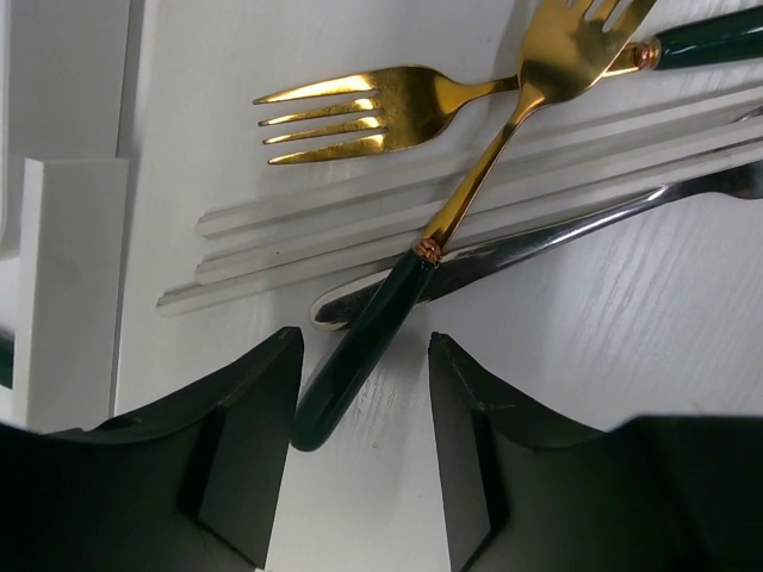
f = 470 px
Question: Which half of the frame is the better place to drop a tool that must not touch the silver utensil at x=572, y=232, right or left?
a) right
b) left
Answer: b

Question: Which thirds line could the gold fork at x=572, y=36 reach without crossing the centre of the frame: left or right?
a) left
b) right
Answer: b

